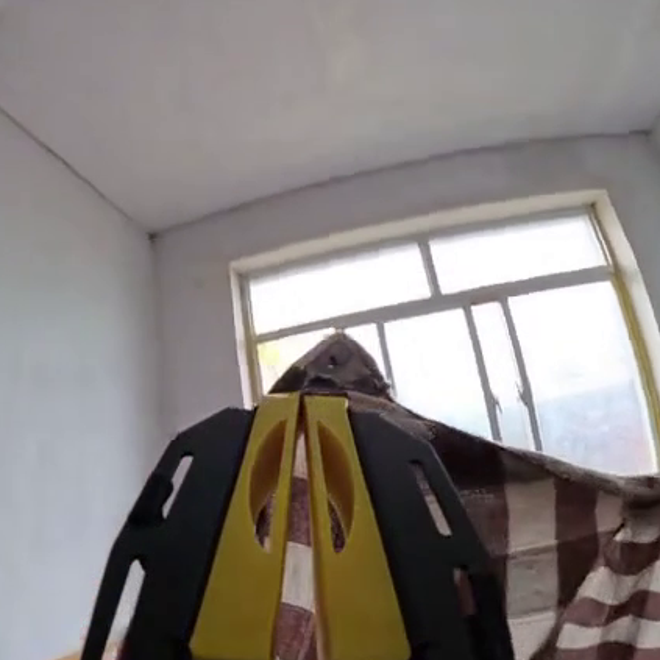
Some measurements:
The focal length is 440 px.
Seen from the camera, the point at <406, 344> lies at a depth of 2.94 m.
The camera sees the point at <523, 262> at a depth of 2.95 m.
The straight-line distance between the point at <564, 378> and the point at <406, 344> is 1.09 m.
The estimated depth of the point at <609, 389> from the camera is 2.65 m.
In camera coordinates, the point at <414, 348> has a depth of 2.92 m.
